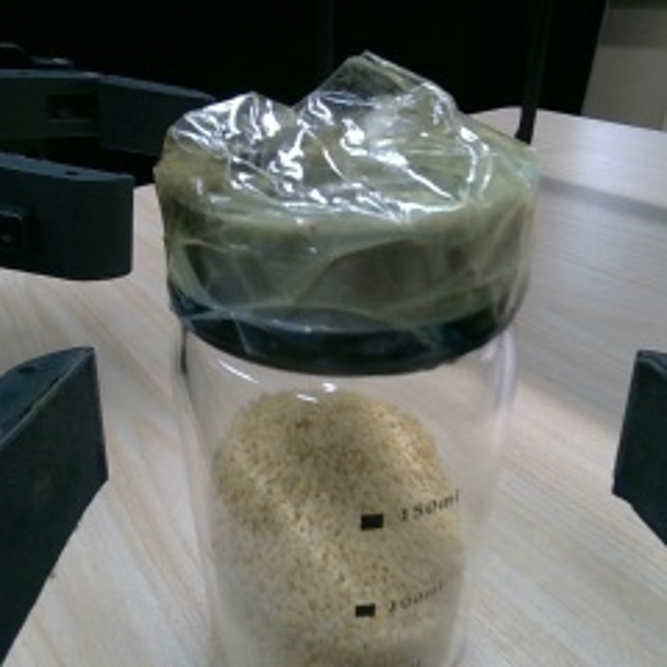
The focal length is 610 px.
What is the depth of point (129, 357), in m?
0.243
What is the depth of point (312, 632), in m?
0.105
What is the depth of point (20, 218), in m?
0.118
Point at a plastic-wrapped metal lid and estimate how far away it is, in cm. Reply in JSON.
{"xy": [348, 198], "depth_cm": 6.9}
